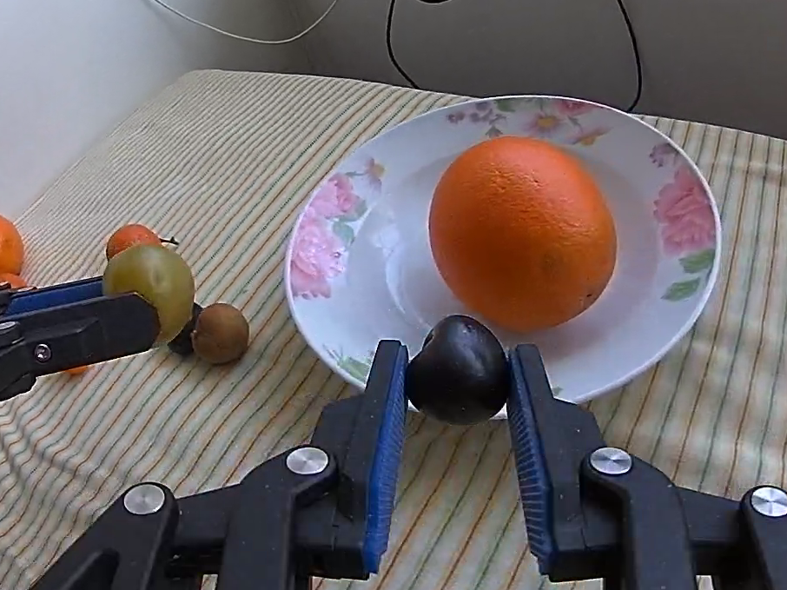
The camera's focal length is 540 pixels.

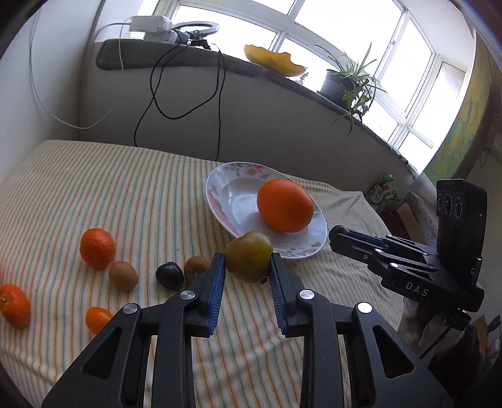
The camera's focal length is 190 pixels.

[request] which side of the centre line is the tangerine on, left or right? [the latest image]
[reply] Left
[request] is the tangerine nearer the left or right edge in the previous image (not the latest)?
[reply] Right
